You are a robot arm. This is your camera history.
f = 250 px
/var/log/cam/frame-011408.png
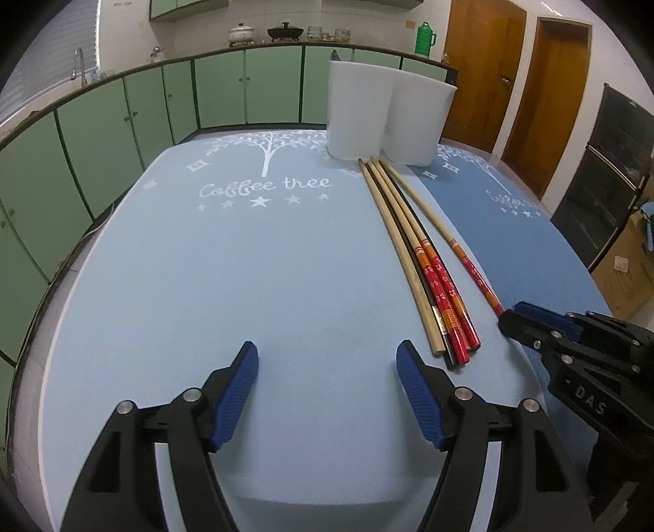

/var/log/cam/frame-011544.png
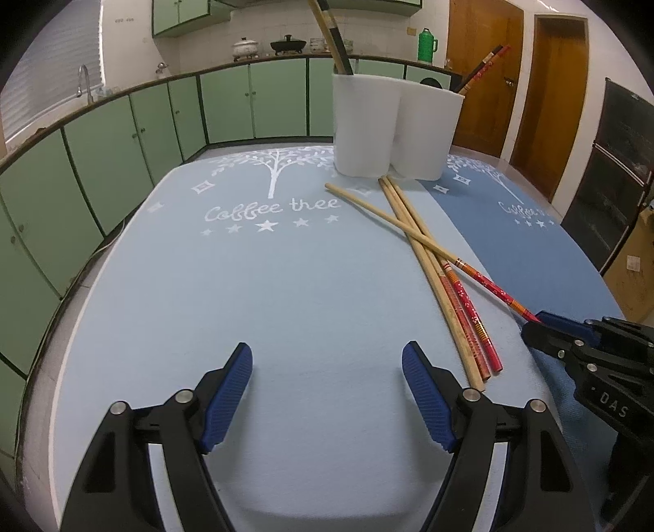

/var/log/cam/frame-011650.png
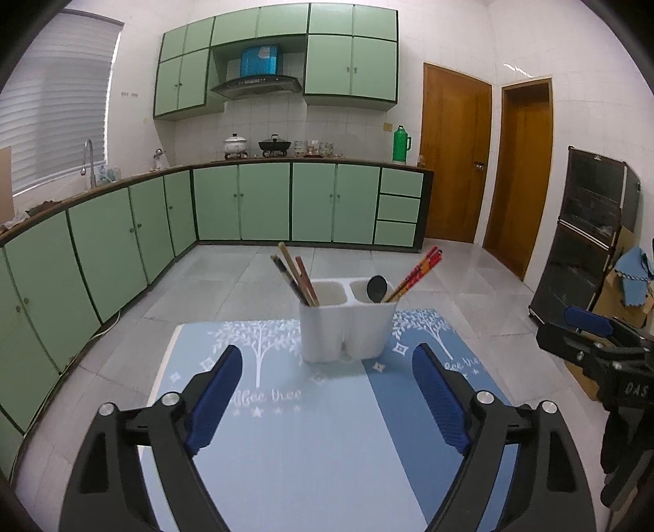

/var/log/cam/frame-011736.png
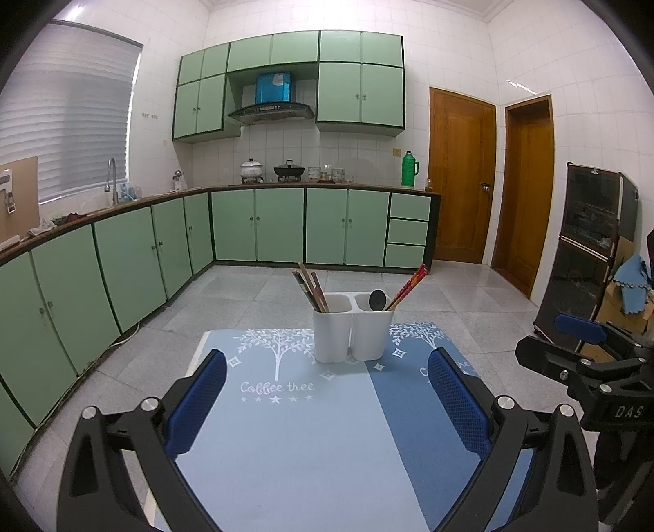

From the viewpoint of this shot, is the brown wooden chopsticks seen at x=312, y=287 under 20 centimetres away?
Nope
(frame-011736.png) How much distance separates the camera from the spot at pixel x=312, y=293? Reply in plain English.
Roughly 39.6 centimetres from the viewpoint.
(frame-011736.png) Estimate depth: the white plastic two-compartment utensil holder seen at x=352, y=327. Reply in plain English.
Approximately 45.0 centimetres.
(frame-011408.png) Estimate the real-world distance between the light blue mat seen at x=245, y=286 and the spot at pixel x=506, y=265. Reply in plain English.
Close to 21.4 centimetres.
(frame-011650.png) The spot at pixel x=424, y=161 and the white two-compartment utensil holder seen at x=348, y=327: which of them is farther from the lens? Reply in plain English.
the spot at pixel x=424, y=161
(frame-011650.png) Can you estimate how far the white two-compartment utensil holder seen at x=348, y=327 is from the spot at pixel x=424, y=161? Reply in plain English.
209.1 centimetres or so.
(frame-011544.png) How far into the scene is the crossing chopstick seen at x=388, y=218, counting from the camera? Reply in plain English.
20.6 centimetres from the camera.
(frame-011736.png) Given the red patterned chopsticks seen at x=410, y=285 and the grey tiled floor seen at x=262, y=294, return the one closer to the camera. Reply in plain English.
The red patterned chopsticks.
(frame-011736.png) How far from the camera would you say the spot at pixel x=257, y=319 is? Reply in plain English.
152.2 centimetres or so.
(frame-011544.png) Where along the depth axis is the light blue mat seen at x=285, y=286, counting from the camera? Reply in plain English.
Approximately 16.2 centimetres.
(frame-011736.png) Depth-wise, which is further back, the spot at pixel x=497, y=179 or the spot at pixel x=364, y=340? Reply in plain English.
It's the spot at pixel x=497, y=179.
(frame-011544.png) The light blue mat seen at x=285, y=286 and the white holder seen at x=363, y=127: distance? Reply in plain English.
It comes to 18.8 centimetres.
